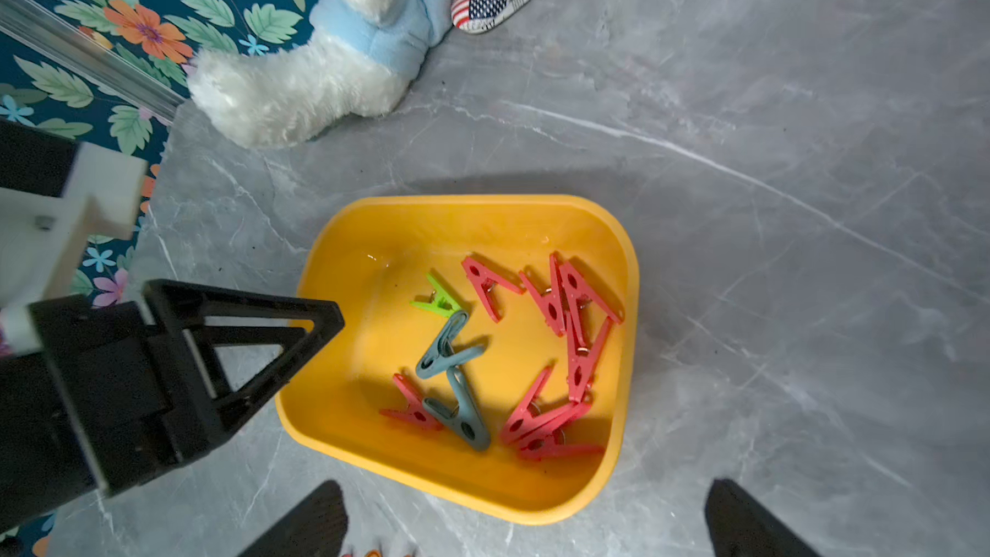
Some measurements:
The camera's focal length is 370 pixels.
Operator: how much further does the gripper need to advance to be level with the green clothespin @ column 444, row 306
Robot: That'd be 19.9 centimetres.
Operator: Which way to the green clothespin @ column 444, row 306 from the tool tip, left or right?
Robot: left
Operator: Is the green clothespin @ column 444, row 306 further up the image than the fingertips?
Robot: Yes.
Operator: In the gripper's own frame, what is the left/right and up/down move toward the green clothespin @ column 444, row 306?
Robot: It's 6.0 centimetres left and 5.6 centimetres down.
